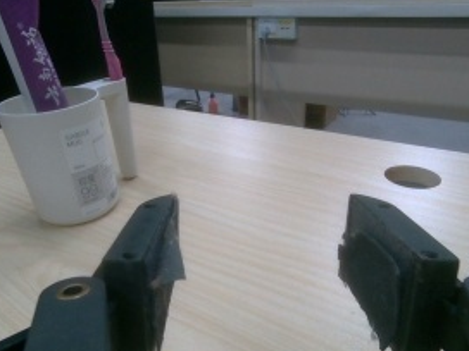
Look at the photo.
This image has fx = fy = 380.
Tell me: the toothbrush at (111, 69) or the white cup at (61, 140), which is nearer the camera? the white cup
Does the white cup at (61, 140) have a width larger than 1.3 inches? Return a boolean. true
